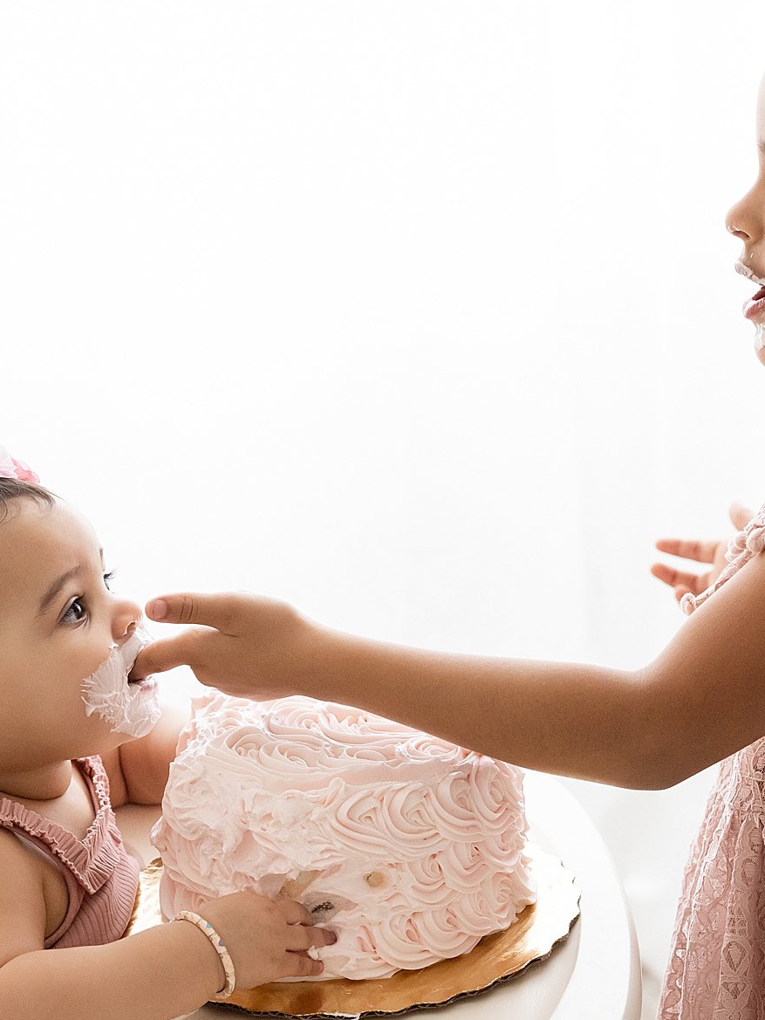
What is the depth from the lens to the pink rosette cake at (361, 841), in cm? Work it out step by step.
Edges: (153, 834), (526, 834)
Real size parallel to the image plane ≈ 20.6 cm
Apparent size = 526 - 153 = 373 px
Focal length ≈ 1810 px
Depth = focal length · real size / apparent size = 1810 · 20.6 / 373 = 100.0 cm
